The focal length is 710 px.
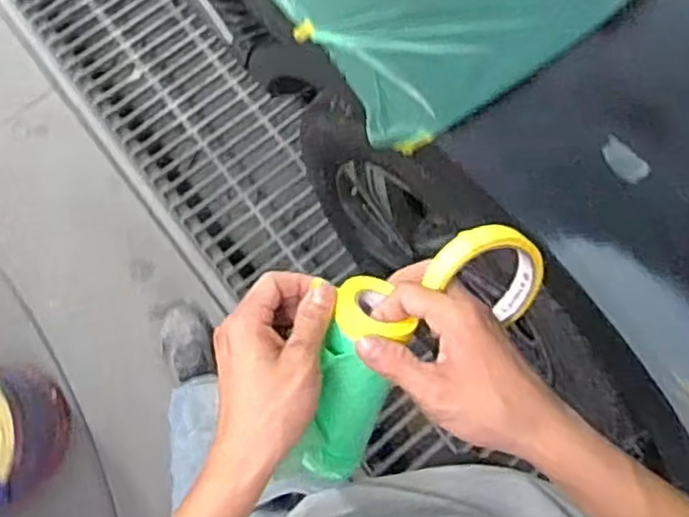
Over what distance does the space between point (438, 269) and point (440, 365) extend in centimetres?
6.7

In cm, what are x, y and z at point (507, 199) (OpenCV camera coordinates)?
(16.2, -6.3, 73.8)

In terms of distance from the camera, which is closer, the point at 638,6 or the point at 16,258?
the point at 638,6

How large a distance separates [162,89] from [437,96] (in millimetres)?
1040

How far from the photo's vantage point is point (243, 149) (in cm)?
162.1

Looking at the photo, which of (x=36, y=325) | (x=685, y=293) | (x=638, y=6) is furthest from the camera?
(x=36, y=325)

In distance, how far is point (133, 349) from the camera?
151.5cm

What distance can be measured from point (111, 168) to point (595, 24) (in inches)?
48.35

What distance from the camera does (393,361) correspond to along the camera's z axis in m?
0.483

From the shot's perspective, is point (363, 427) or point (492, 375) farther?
point (363, 427)

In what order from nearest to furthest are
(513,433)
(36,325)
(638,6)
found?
1. (513,433)
2. (638,6)
3. (36,325)

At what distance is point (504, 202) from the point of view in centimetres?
74.6

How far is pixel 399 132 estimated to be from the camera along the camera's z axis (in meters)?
0.809

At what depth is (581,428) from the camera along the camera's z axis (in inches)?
18.39

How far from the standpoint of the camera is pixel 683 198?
595 millimetres

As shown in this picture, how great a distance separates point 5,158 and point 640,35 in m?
1.374

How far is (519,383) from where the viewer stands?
461 millimetres

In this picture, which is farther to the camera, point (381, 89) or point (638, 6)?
point (381, 89)

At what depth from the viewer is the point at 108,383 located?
1495mm

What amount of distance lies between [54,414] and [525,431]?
3.741 ft

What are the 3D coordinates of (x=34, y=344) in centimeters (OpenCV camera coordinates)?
(-66.0, 18.3, 146.6)

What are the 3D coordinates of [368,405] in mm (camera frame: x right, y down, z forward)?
(15, 104, 535)

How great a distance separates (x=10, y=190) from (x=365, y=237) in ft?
2.615
